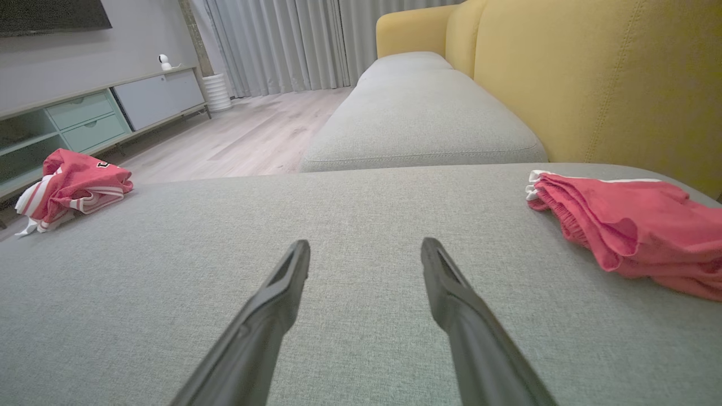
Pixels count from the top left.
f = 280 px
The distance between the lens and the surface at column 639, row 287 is 208 millimetres.
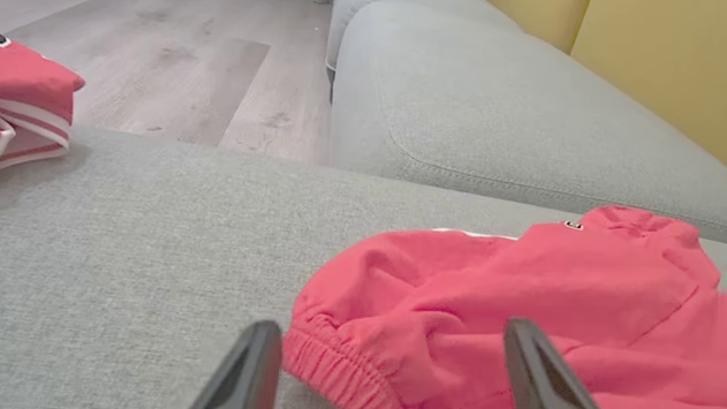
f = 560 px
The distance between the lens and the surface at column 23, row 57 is 345 millimetres.
